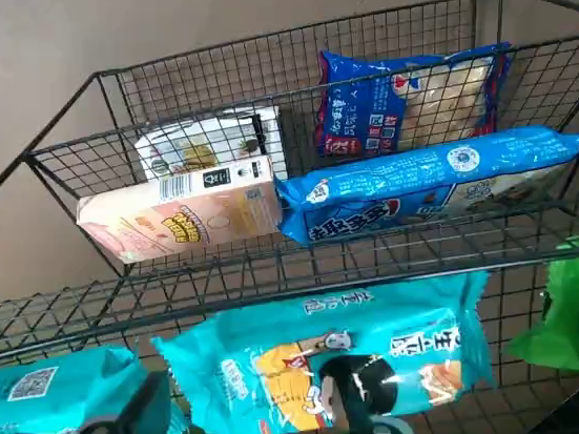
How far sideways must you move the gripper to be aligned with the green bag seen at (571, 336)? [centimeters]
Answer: 11.5cm right
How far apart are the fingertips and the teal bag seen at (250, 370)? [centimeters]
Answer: about 1.6cm
